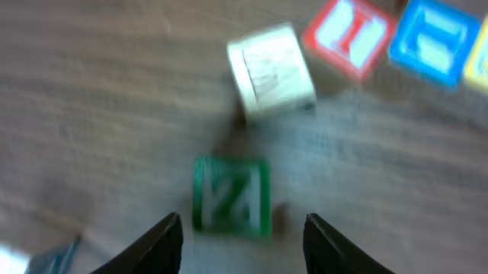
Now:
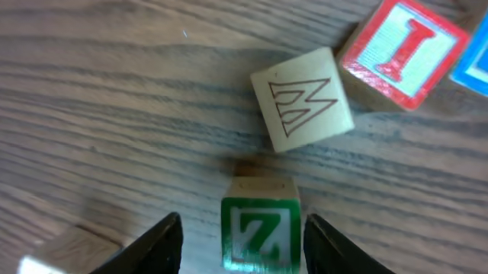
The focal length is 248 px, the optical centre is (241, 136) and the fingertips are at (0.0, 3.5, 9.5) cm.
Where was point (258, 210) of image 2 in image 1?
[229, 168]
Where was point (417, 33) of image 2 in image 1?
[358, 18]
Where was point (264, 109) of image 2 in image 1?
[237, 74]
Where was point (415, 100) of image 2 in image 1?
[363, 70]
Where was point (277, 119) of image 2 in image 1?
[248, 83]
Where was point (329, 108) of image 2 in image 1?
[293, 74]
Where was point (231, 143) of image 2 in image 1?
[205, 125]
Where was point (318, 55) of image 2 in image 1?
[282, 32]
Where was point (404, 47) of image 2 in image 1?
[350, 29]
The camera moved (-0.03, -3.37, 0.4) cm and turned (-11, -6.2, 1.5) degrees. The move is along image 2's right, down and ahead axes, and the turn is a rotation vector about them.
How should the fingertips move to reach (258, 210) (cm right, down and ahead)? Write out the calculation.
Match in image 1: (229, 168)
Lens distortion: small
Without the rotation = (229, 168) rotated by (11, 6.2, -1.5) degrees = (256, 120)
Disparity in y = 120 − 210 = -90 px
Pixels from centre = 120 − 136 = -16 px
Depth = (focal length × move down − pixels from centre × move ahead) ÷ disparity = (248 × (-3.37) − (-16) × 0.4) ÷ (-90) = (-835.76 − (-6.4)) ÷ (-90) = -829.36 ÷ (-90) = 9.2 cm
Right of the camera = (x − centre x) × depth ÷ focal length = (258 − 241) × 9.2 ÷ 248 = 0.6 cm
Down from the camera = (y − centre y) × depth ÷ focal length = (210 − 136) × 9.2 ÷ 248 = 2.7 cm
From the fingertips = (right, down, depth) − fingertips = (0.6, 2.7, 9.2) − (0.0, 3.5, 9.5) = (0.6, -0.8, -0.3) cm
Between the fingers? yes
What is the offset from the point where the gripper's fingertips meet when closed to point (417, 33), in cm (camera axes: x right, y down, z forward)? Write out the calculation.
Match in image 1: (358, 18)
Lens distortion: small
Without the rotation = (358, 18) rotated by (11, 6.2, -1.5) degrees = (406, -62)
Disparity in y = -62 − 33 = -95 px
Pixels from centre = -62 − 136 = -198 px
Depth = (focal length × move down − pixels from centre × move ahead) ÷ disparity = (248 × (-3.37) − (-198) × 0.4) ÷ (-95) = (-835.76 − (-79.2)) ÷ (-95) = -756.56 ÷ (-95) = 8.0 cm
Right of the camera = (x − centre x) × depth ÷ focal length = (417 − 241) × 8.0 ÷ 248 = 5.7 cm
Down from the camera = (y − centre y) × depth ÷ focal length = (33 − 136) × 8.0 ÷ 248 = -3.3 cm
From the fingertips = (right, down, depth) − fingertips = (5.7, -3.3, 8.0) − (0.0, 3.5, 9.5) = (5.7, -6.8, -1.5) cm
Between the fingers? no
